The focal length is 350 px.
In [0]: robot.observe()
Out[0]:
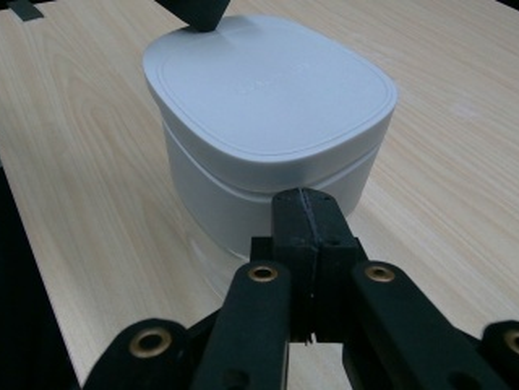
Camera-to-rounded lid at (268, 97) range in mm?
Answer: 112 mm
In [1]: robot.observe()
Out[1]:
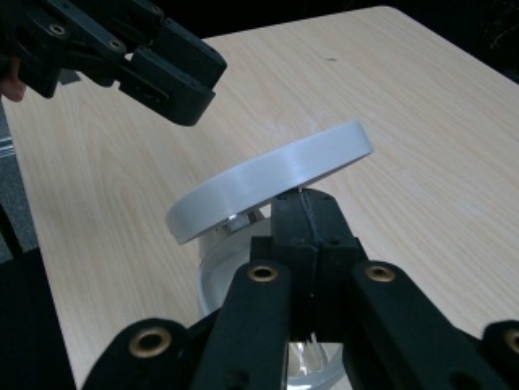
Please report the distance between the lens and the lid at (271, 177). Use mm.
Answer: 91 mm
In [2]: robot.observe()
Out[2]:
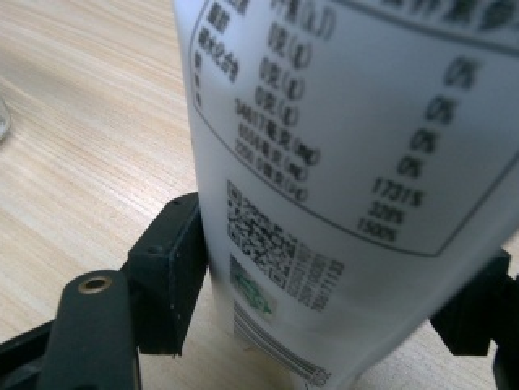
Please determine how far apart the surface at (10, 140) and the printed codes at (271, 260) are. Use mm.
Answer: 166 mm
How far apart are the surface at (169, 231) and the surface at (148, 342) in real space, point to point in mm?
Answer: 23 mm
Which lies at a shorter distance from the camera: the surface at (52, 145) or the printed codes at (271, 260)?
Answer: The printed codes at (271, 260)
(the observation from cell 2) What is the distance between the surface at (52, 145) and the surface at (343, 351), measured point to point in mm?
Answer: 160 mm
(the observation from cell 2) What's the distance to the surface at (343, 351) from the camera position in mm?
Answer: 68 mm
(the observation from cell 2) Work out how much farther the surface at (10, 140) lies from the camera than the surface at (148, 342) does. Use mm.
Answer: 96 mm
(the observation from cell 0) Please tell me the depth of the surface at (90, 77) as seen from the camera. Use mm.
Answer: 309 mm
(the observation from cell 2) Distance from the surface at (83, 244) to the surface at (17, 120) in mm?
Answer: 86 mm
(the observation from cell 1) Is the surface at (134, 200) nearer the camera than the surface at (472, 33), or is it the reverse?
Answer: The surface at (134, 200)
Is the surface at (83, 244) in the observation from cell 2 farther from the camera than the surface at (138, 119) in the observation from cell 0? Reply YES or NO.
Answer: NO
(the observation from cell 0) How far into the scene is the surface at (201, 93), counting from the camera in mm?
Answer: 112 mm
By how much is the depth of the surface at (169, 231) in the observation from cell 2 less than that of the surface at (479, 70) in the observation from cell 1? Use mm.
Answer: 411 mm
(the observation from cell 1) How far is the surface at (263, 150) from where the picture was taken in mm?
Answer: 349 mm
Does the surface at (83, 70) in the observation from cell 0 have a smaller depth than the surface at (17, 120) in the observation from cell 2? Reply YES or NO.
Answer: NO
